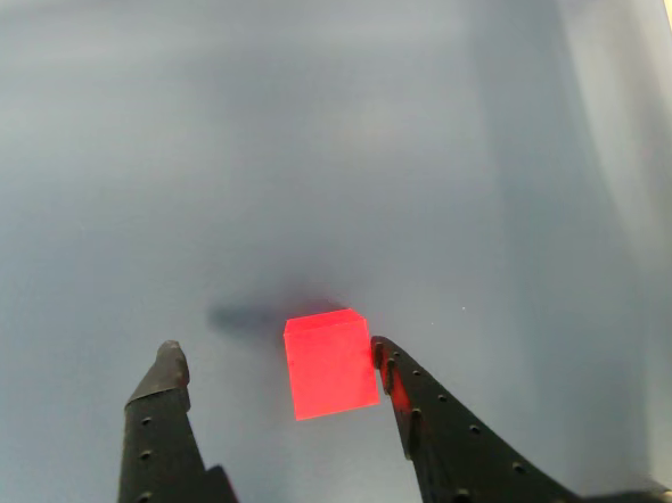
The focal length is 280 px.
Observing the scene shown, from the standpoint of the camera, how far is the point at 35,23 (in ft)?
0.43

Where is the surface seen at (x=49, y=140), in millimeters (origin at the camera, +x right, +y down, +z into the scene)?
(-145, -56, 134)

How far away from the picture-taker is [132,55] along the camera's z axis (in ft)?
0.46

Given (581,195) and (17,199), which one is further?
(581,195)

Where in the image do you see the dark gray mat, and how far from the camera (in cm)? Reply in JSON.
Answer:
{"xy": [330, 156], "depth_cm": 15.6}

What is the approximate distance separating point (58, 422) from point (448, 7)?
0.31 meters

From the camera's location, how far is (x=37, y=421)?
13.3 centimetres

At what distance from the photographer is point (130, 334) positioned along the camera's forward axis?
141mm

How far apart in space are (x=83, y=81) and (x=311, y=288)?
0.519ft

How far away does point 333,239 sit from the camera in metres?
0.16

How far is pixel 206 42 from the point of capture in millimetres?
145

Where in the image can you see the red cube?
(330, 364)

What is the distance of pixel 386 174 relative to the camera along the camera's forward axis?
16.1 centimetres

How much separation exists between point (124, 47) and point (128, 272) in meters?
0.12

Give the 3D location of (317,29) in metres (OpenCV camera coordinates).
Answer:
(-0.010, -0.120, 0.153)

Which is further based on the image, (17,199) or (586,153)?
(586,153)

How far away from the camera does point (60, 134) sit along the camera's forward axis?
0.442 feet
